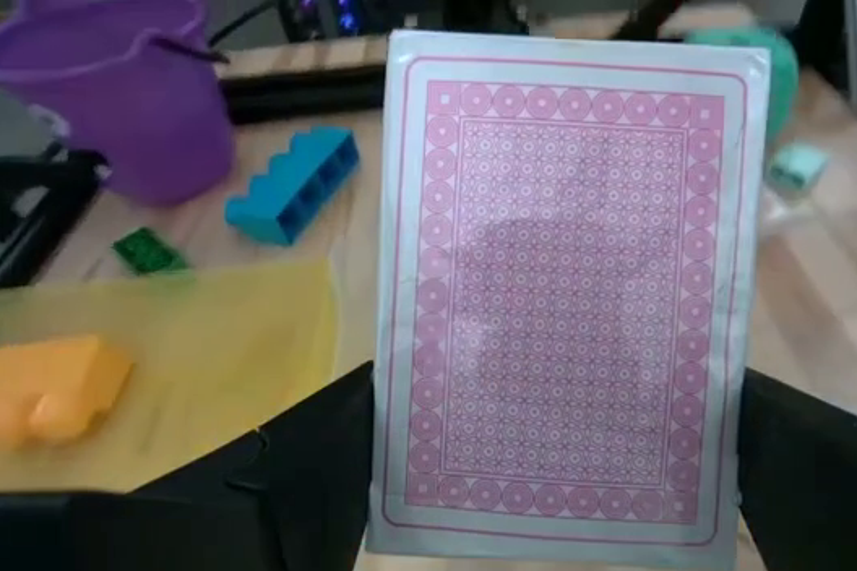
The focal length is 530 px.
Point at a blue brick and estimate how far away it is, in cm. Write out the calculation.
Pixel: (302, 179)
Opposite edges: (271, 158), (320, 208)
Span in the image = √((320 - 271)² + (208 - 158)²) = 70 px
Actual span ≈ 6.1 cm
Distance from the camera = focal length × actual span / span in the image = 530 × 6.1 / 70 = 46.2 cm
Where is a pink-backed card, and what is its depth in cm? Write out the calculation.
Pixel: (573, 146)
Opposite edges: (380, 290), (749, 310)
Span in the image = √((749 - 380)² + (310 - 290)²) = 370 px
Actual span ≈ 6.6 cm
Distance from the camera = focal length × actual span / span in the image = 530 × 6.6 / 370 = 9.5 cm
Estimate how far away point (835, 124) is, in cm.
48.6
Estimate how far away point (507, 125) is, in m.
0.09
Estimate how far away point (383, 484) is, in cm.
9.3
